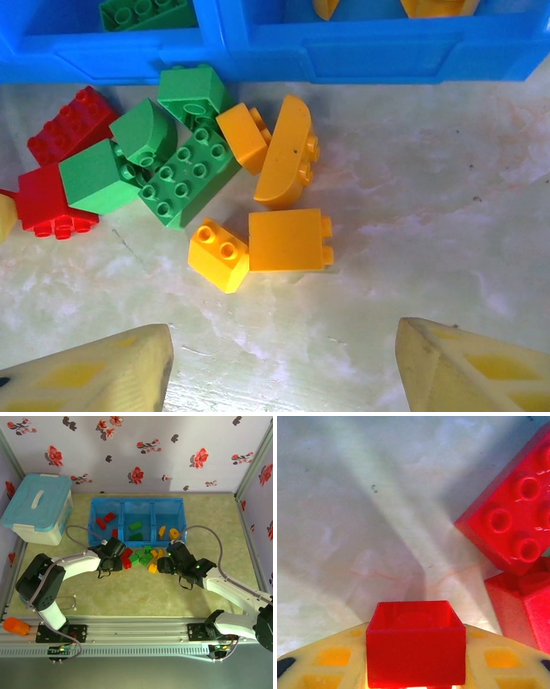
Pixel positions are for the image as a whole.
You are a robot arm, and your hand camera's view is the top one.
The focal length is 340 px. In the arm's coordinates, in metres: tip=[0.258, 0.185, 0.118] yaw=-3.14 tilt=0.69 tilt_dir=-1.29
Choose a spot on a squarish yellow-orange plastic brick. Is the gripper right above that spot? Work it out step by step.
Squarish yellow-orange plastic brick: pixel (288, 240)
Where the gripper would land: (324, 309)
Gap right in the picture ≈ -0.013 m
Gap up in the picture ≈ 0.037 m
Picture right, in the arm's axes = (cos(yaw), sin(yaw)) = (cos(-3.14), sin(-3.14)) = (-1.000, -0.002)
Picture up, in the arm's axes = (-sin(yaw), cos(yaw)) = (0.002, -1.000)
Move = gap right × picture right + gap up × picture up = -0.013 × (-1.000, -0.002) + 0.037 × (0.002, -1.000) = (0.013, -0.037) m
Goal = tip + move = (0.258, 0.185) + (0.013, -0.037) = (0.271, 0.148) m
Distance to move = √(0.013² + (-0.037)²) = 0.039 m
Lined up (within 0.02 m)? 0.039 ≥ 0.02, so no
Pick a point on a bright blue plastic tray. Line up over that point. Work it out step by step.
Bright blue plastic tray: pixel (370, 56)
Where the gripper would land: (324, 309)
Gap right in the picture ≈ 0.036 m
Gap up in the picture ≈ 0.128 m
Picture right, in the arm's axes = (cos(yaw), sin(yaw)) = (cos(-3.14), sin(-3.14)) = (-1.000, -0.002)
Picture up, in the arm's axes = (-sin(yaw), cos(yaw)) = (0.002, -1.000)
Move = gap right × picture right + gap up × picture up = 0.036 × (-1.000, -0.002) + 0.128 × (0.002, -1.000) = (-0.036, -0.128) m
Goal = tip + move = (0.258, 0.185) + (-0.036, -0.128) = (0.222, 0.057) m
Distance to move = √((-0.036)² + (-0.128)²) = 0.133 m
Lined up before moving (within 0.02 m)? 0.133 ≥ 0.02, so no
